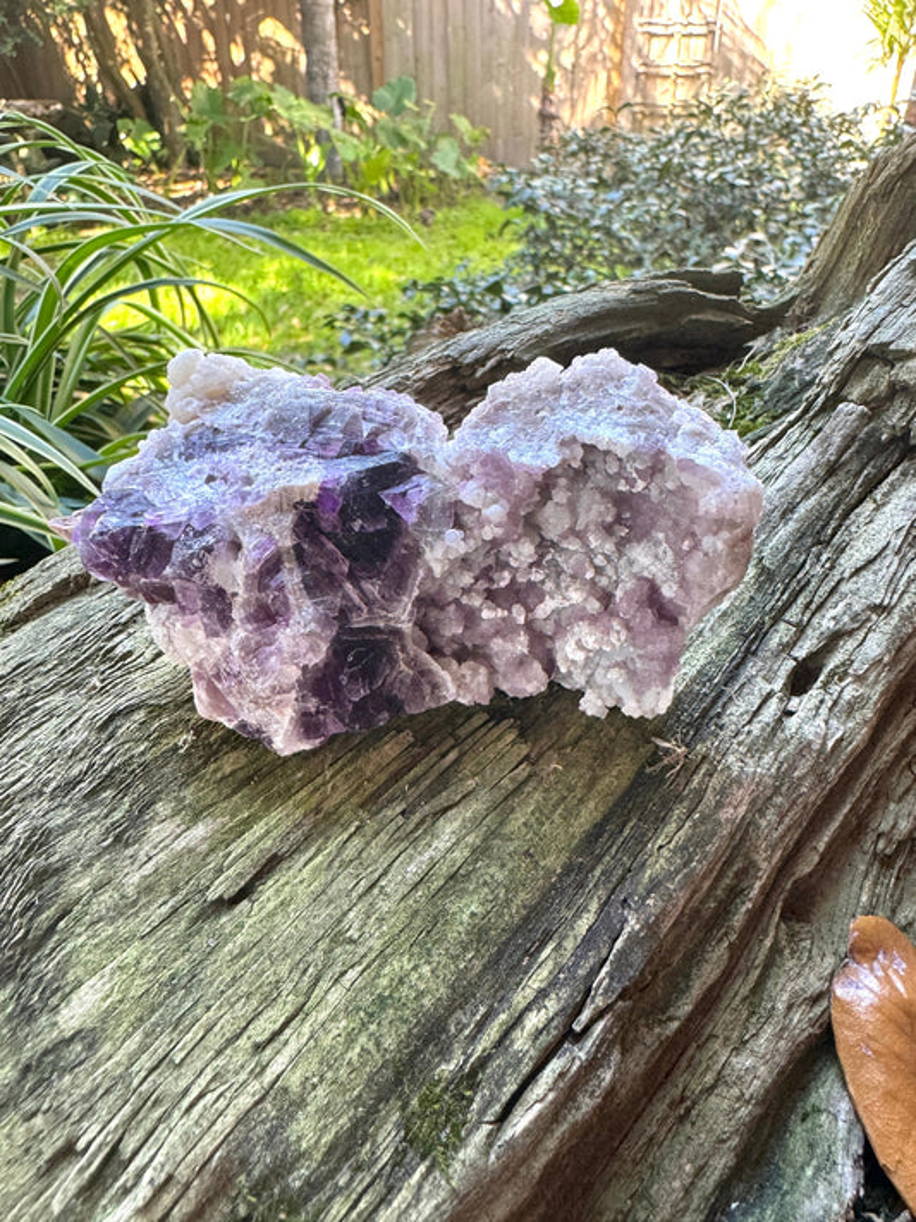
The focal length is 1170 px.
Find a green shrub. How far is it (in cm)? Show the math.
Location: (657, 207)
Edges: (342, 320), (894, 134)
Apparent span = √((894 − 342)² + (320 − 134)²) = 582 px
Real span ≈ 120.0 cm
Distance = focal length × real span ÷ apparent span = 1170 × 120.0 ÷ 582 = 241.2 cm
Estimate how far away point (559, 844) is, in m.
1.12
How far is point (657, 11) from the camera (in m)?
3.49
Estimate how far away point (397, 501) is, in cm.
110.1
